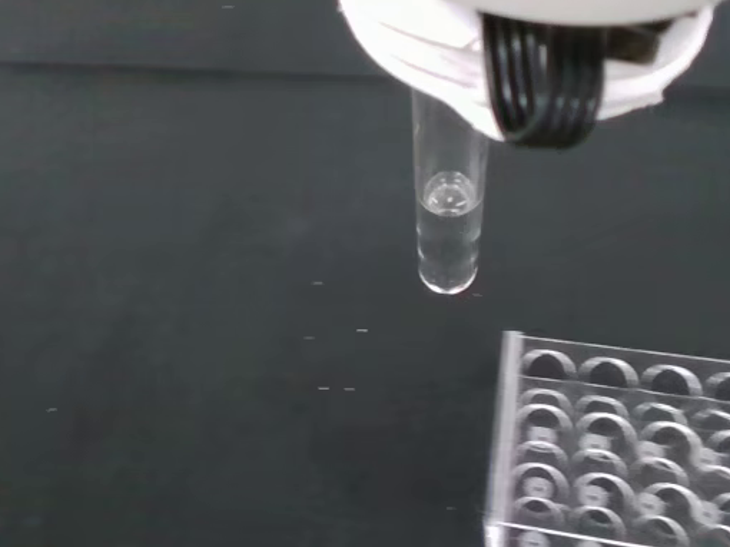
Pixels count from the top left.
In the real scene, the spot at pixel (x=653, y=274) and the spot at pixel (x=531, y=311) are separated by 7.0 cm, point to point.
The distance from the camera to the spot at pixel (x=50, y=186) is 55.5 cm.
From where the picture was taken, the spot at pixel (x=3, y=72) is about 61.9 cm away.
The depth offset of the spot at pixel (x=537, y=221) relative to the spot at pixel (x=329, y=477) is 7.1 cm.
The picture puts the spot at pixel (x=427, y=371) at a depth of 45.6 cm.
